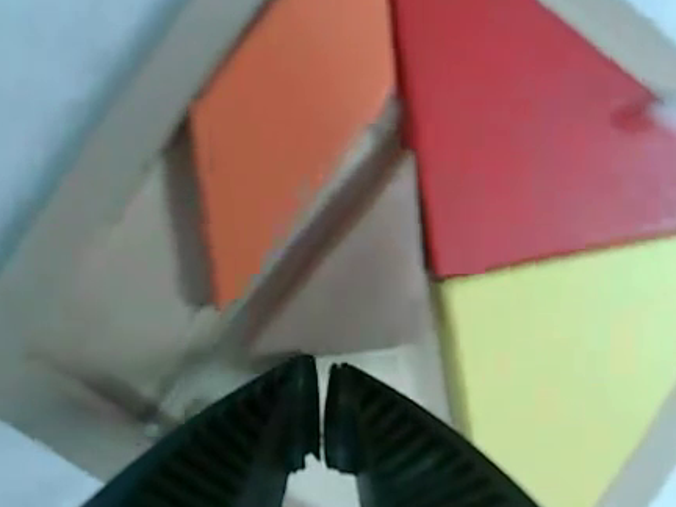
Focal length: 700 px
1. Quick one: depth of the spot at pixel 176,172 (millimeters)?
118 mm
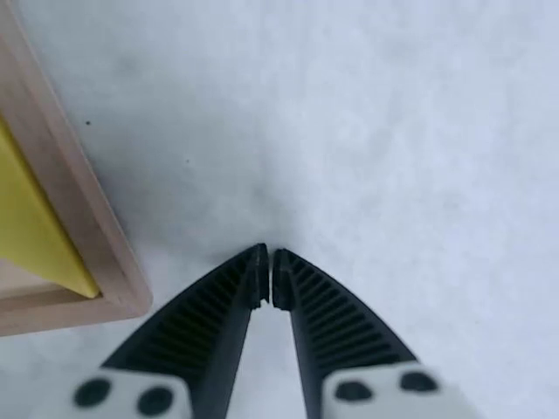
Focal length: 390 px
2. Quick one: depth of the spot at pixel 119,188 (millimeters)?
121 mm
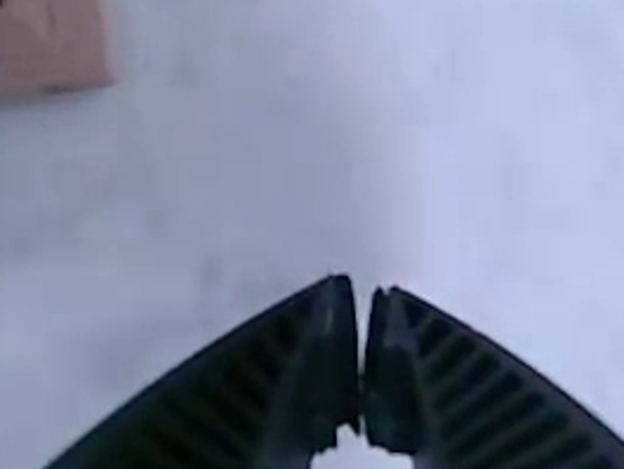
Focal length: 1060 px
3. Quick one: depth of the spot at pixel 571,126 (millimeters)?
118 mm
